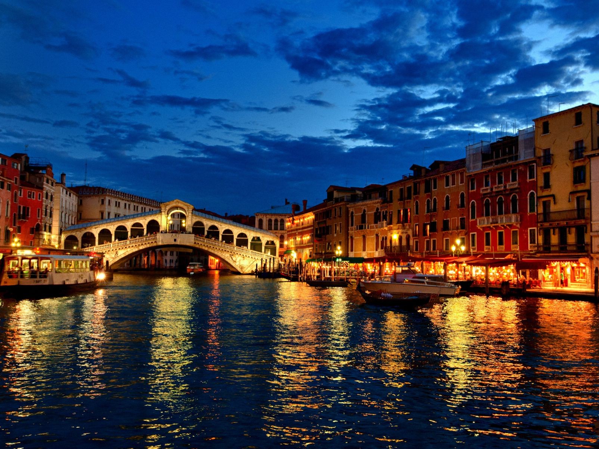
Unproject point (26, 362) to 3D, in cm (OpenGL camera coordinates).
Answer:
(-655, -331, -1321)

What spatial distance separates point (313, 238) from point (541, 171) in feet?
127

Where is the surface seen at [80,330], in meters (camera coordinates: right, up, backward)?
(-7.48, -3.61, -18.78)

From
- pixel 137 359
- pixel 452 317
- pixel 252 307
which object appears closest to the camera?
pixel 137 359

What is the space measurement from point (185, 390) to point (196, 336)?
693 cm

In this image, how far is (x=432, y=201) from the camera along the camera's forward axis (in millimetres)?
46799

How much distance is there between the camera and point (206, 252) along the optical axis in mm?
72059

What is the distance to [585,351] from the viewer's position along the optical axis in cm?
1493

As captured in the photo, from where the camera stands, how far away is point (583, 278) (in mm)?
33084

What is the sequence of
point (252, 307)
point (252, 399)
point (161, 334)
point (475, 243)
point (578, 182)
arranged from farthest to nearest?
1. point (475, 243)
2. point (578, 182)
3. point (252, 307)
4. point (161, 334)
5. point (252, 399)

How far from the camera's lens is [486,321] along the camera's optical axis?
2127 centimetres

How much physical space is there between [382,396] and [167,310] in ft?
57.2

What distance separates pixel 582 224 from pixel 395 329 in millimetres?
19159

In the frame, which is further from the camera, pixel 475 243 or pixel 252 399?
pixel 475 243

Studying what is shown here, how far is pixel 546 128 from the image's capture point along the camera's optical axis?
35.4 meters

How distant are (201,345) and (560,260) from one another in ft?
84.4

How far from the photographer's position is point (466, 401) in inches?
400

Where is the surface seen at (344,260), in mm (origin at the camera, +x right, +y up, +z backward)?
(4265, -3386, -51273)

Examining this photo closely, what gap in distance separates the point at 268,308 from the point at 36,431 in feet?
61.1

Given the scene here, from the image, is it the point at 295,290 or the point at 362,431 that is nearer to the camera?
the point at 362,431

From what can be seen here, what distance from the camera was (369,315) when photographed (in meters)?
24.5

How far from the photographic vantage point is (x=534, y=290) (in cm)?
3333

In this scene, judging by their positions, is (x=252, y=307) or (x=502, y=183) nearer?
(x=252, y=307)
